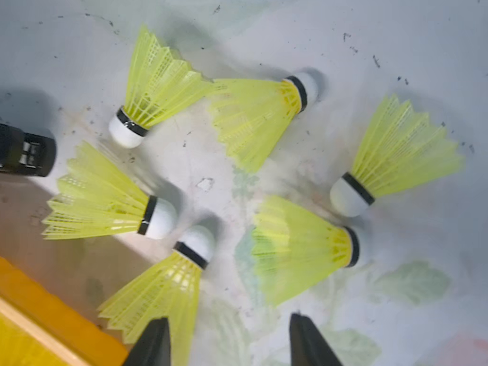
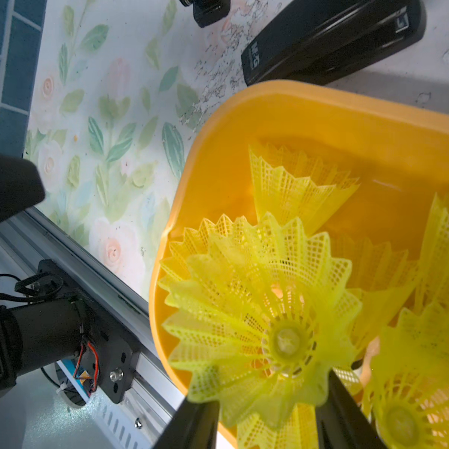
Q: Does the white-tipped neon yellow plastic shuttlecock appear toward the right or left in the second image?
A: Right
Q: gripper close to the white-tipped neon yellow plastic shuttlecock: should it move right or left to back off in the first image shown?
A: Right
